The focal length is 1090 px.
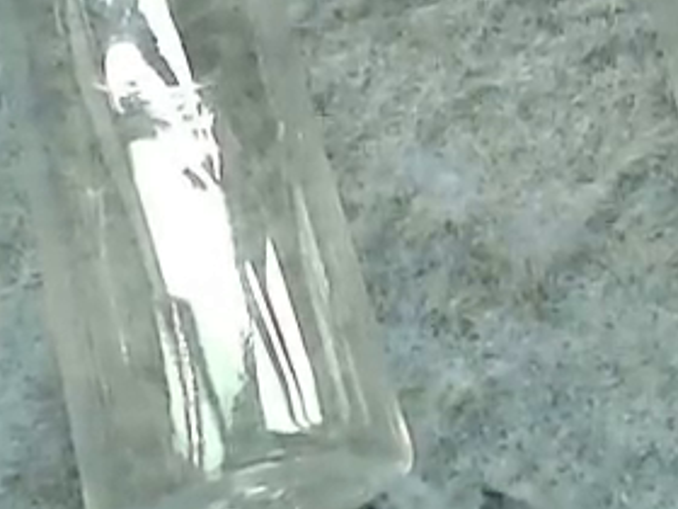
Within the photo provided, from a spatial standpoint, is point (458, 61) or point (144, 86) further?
point (458, 61)

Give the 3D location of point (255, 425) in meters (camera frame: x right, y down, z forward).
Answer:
(-0.011, 0.022, 0.139)

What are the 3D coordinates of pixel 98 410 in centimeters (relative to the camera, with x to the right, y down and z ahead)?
(-3.0, 2.0, 14.3)

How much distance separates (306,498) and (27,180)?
79mm

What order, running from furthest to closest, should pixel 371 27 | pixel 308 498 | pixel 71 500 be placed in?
pixel 371 27, pixel 71 500, pixel 308 498

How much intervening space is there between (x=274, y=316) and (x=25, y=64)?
0.167 feet

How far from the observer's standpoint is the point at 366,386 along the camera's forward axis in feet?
0.53

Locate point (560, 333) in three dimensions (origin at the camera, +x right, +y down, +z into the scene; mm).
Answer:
(34, 12, 166)

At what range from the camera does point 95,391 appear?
0.470 feet

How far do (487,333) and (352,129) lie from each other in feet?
0.14

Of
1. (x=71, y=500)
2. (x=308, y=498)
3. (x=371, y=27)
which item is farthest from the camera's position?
(x=371, y=27)

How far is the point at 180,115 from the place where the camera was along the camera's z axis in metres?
0.16

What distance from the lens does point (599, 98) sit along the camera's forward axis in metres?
0.18

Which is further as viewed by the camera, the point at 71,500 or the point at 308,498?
the point at 71,500

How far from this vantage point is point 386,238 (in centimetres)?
17.8

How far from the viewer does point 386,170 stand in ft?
0.60

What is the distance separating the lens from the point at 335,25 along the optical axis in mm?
195

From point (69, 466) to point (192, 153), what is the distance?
54mm

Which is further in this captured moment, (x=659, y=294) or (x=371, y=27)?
(x=371, y=27)

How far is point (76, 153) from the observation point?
0.506 feet

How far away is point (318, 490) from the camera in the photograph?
147 mm

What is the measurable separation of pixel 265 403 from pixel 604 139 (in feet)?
0.24

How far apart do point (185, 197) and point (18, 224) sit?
0.05 m
